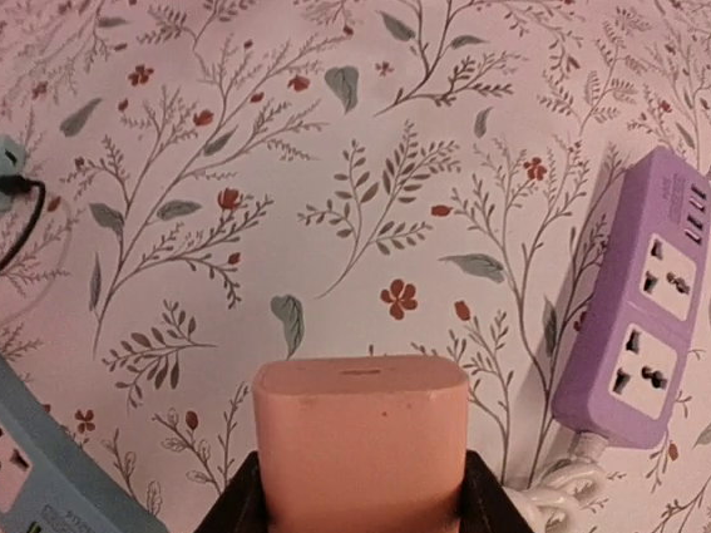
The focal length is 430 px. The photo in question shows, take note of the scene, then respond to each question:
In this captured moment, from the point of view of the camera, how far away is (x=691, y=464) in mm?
170

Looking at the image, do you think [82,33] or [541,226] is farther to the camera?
[82,33]

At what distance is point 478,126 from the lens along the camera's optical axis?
0.219 m

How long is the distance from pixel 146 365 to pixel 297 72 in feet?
0.569

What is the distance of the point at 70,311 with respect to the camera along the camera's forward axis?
179mm

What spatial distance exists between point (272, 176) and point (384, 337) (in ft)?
0.309

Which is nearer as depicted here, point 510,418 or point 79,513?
point 79,513

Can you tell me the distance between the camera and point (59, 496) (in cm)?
12.8

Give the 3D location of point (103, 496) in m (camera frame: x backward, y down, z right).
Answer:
(-0.141, 0.097, -0.106)

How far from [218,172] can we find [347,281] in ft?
0.279

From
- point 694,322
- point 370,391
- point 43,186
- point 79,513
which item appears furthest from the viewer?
point 43,186

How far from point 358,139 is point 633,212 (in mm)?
148

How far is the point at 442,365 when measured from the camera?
3.54 inches

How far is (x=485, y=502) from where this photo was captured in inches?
2.79

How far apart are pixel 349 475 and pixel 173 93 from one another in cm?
22.4

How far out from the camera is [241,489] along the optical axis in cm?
7.6

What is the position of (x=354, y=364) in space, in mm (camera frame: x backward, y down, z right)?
(-92, 21, 0)

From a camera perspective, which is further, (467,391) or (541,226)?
(541,226)

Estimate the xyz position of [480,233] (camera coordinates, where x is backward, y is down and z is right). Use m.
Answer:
(-0.201, -0.016, 0.061)

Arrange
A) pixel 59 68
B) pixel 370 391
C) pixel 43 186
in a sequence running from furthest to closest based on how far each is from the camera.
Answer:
pixel 59 68
pixel 43 186
pixel 370 391

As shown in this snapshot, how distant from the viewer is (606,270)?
19.1 cm

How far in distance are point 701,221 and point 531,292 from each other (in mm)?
110

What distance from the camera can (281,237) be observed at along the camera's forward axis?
0.195 m
